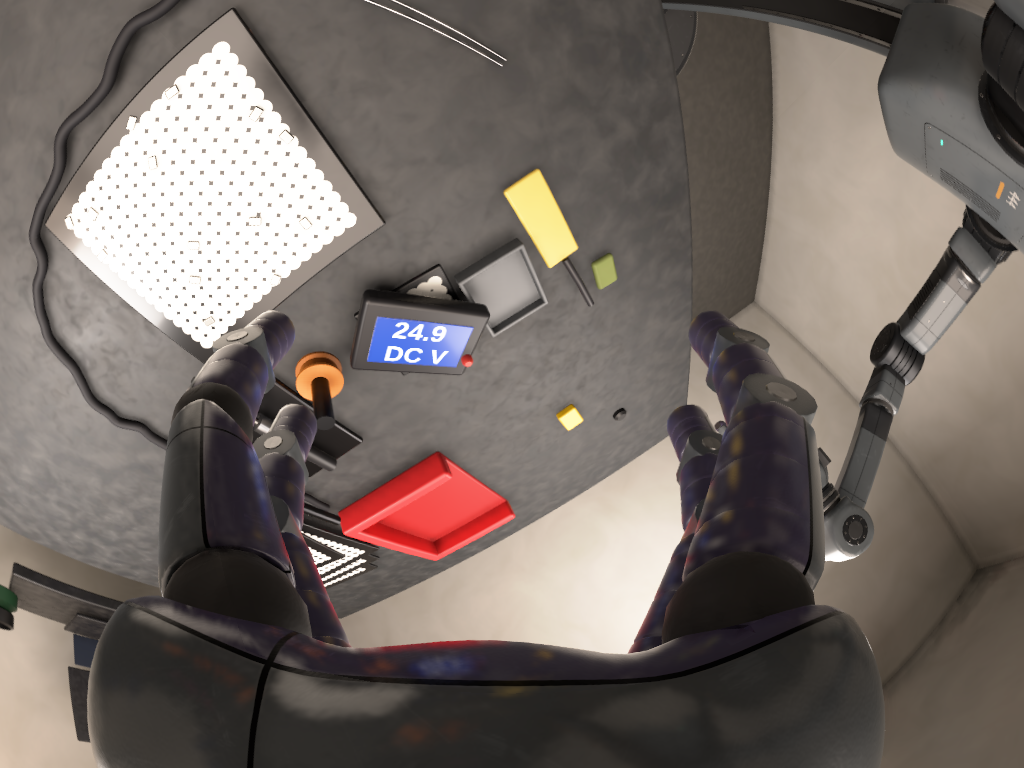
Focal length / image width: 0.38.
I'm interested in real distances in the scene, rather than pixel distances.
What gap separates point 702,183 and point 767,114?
569 millimetres

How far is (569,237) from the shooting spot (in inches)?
20.72

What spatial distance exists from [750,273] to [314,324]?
8.560 ft

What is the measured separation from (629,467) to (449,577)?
4.316ft

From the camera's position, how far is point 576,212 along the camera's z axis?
0.509m

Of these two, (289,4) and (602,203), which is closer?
(289,4)

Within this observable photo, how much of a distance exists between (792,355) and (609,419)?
2.034 meters

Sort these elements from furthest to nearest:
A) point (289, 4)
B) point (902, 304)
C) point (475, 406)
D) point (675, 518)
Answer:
point (675, 518), point (902, 304), point (475, 406), point (289, 4)

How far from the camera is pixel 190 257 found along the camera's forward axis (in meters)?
0.309

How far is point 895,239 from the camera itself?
1077 millimetres

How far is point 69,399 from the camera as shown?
1.004 feet

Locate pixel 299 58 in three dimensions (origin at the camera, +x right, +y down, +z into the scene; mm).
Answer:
(-198, -303, 239)

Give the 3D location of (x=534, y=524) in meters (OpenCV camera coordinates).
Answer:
(0.136, 0.848, 2.275)

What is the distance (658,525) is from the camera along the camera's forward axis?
201.5 centimetres

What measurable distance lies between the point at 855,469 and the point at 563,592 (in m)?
1.850

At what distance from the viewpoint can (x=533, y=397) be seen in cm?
77.8

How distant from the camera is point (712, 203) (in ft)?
5.314

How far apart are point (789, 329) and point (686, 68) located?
1.922m

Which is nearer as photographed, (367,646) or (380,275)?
(380,275)

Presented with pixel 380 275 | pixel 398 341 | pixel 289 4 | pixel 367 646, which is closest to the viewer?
pixel 289 4

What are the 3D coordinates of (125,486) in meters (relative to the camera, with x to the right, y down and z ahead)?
(-0.698, 0.185, 0.449)

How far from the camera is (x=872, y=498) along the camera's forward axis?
154.8 cm
